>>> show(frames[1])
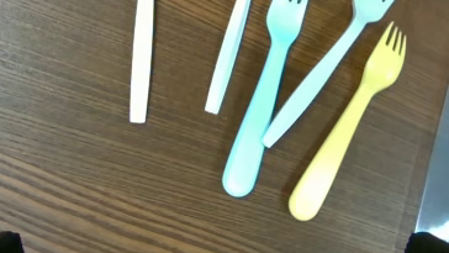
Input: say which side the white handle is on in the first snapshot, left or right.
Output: Right.
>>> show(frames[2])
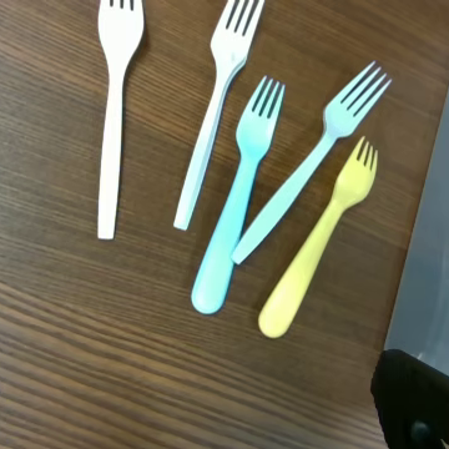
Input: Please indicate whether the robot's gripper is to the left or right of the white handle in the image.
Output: Right.
